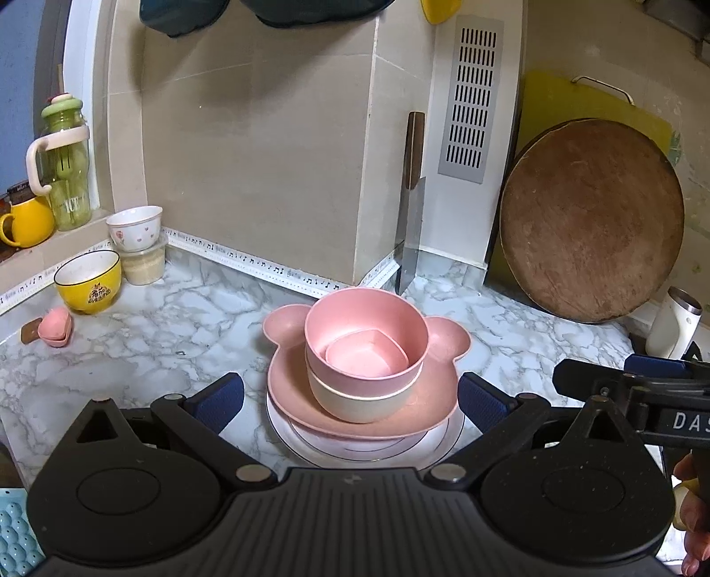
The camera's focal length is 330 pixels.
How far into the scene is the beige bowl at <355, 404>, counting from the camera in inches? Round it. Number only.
11
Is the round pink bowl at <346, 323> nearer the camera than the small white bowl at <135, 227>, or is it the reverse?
round pink bowl
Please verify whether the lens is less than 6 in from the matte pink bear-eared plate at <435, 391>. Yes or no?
No.
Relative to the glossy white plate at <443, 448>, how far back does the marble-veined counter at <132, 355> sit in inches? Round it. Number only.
4
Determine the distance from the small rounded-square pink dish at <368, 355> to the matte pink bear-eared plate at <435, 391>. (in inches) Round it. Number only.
3
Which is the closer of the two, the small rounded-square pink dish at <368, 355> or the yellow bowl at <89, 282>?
small rounded-square pink dish
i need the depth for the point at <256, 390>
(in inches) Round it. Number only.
14
